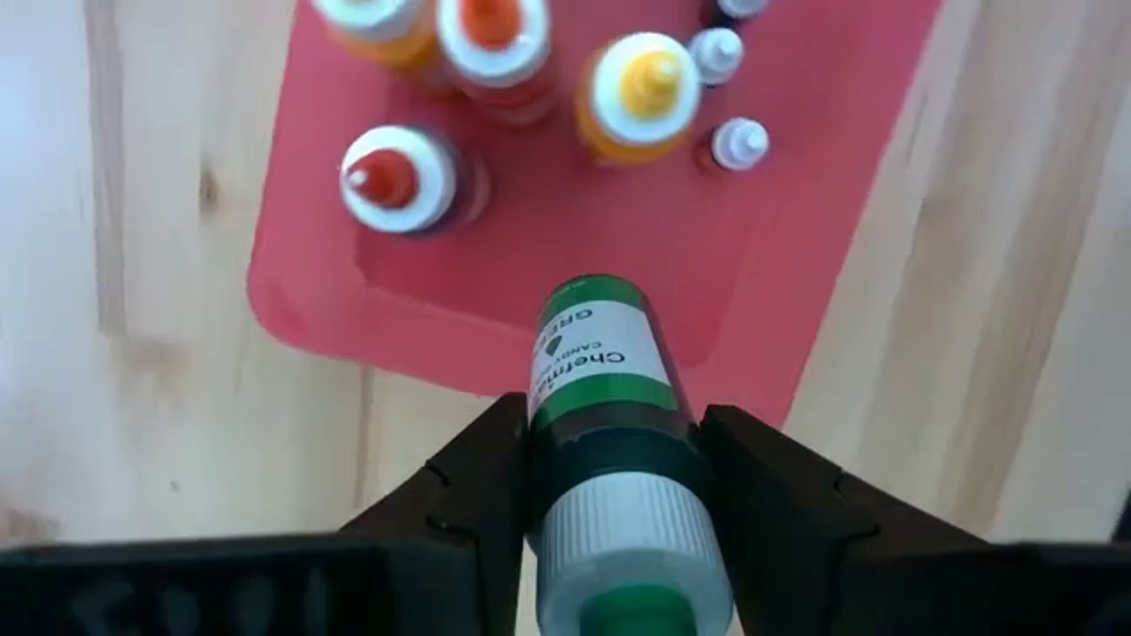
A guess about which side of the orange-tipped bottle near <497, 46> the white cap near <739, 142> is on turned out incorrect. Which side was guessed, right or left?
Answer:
left
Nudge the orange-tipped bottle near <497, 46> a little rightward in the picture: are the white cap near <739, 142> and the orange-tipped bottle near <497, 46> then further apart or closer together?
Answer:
closer together
